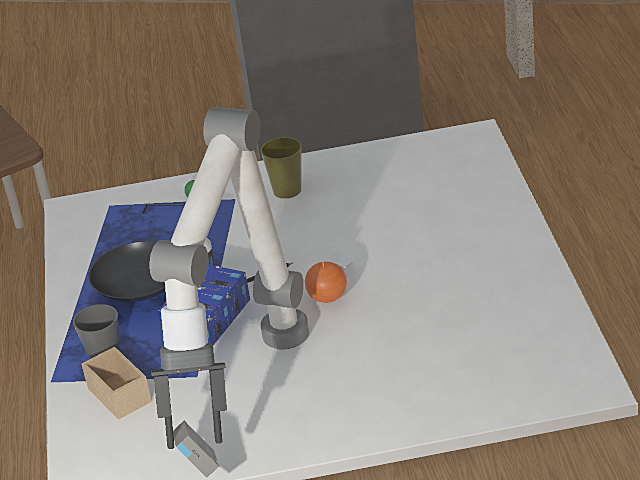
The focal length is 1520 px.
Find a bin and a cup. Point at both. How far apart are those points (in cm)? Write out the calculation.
Bin: at (116, 382), depth: about 271.0 cm
Cup: at (97, 329), depth: about 278.5 cm
Gap across the image: about 10.1 cm
Depth gap = 278.5 - 271.0 = 7.5 cm
Straight-line distance = sqrt(gap across the image^2 + depth gap^2) = sqrt(10.1^2 + 7.5^2) = 12.6 cm
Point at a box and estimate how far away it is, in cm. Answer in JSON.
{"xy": [195, 449], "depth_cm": 239.1}
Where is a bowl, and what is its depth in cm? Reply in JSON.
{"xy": [126, 273], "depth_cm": 297.7}
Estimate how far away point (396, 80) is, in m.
4.723
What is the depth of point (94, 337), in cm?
270.8
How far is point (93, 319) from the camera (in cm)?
277.4
